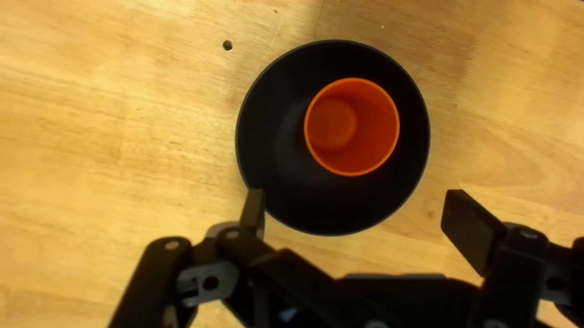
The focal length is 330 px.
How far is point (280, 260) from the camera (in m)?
0.093
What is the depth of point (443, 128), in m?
0.367
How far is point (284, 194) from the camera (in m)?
0.339
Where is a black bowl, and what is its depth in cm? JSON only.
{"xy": [327, 204], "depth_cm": 34.7}
